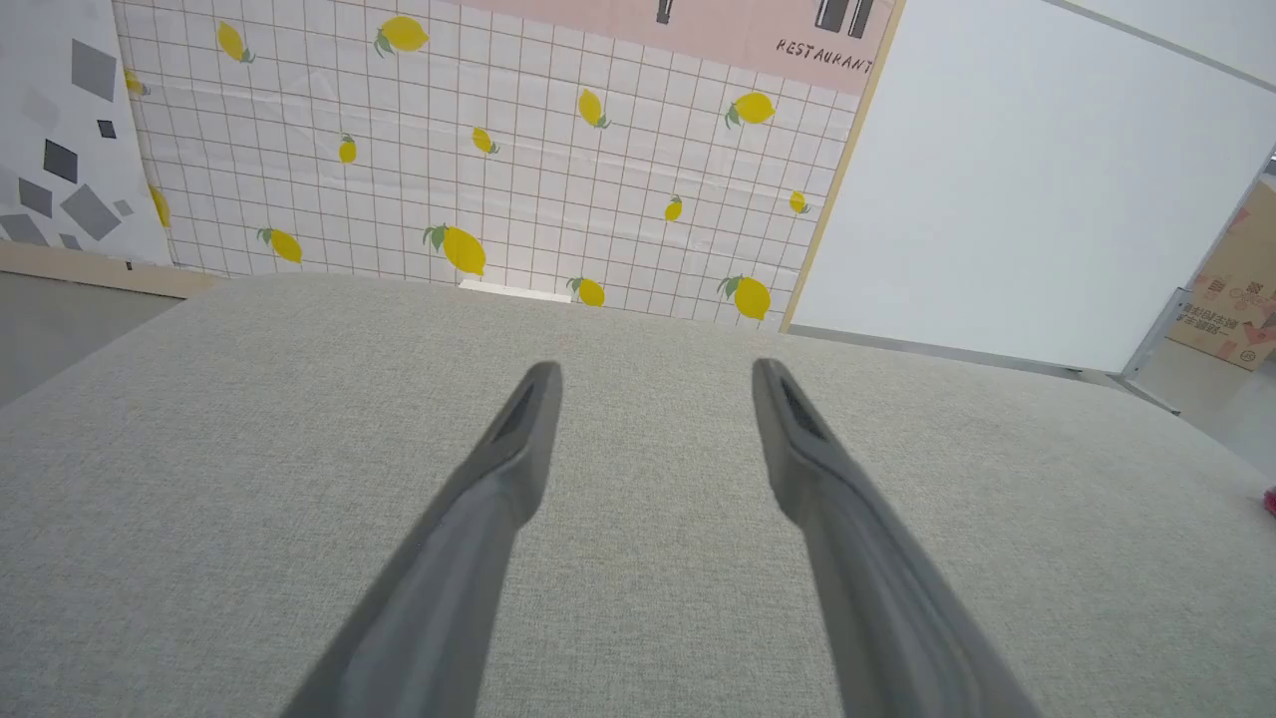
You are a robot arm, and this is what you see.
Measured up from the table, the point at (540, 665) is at 0 inches.
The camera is 8 inches above the table.
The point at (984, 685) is 6 inches above the table.
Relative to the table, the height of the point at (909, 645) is 6 inches.
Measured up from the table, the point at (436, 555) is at 6 inches.
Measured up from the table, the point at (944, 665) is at 6 inches.
